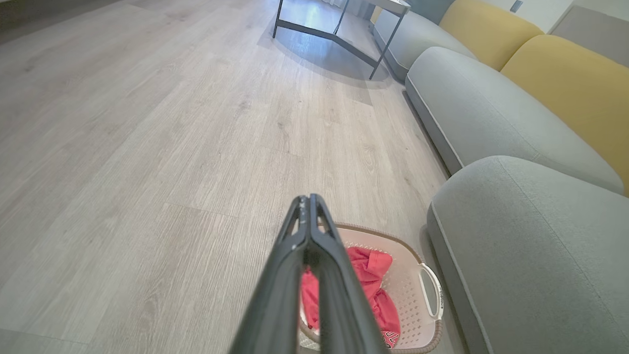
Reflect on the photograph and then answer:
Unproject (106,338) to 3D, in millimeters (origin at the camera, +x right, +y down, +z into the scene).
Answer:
(-352, 273, 400)

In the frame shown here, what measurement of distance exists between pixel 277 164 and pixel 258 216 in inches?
8.48

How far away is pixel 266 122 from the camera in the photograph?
943 millimetres

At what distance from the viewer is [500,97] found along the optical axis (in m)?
1.000

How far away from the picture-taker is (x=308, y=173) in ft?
2.720

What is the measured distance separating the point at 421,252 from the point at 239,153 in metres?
0.644

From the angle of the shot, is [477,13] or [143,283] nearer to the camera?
[143,283]

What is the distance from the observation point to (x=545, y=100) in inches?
51.81

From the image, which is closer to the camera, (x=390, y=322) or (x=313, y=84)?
(x=390, y=322)

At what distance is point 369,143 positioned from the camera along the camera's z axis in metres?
1.092

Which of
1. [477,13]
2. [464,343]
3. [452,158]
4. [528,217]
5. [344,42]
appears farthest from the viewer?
[477,13]

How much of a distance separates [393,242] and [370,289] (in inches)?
4.56

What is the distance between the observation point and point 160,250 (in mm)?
523

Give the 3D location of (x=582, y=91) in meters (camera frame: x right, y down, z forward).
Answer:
(1.353, -0.432, 1.154)

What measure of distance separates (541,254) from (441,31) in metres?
2.065

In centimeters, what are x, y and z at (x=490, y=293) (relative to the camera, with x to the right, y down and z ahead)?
(37.0, 24.6, 51.0)

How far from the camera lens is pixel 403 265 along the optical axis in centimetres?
55.7

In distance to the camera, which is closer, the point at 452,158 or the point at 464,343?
the point at 464,343

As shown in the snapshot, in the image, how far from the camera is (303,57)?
1.542 metres

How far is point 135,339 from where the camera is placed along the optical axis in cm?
41.2

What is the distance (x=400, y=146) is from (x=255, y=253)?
0.851 m

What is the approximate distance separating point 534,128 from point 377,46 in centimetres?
189.3

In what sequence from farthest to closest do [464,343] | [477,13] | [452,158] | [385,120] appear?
[477,13] > [385,120] > [452,158] > [464,343]
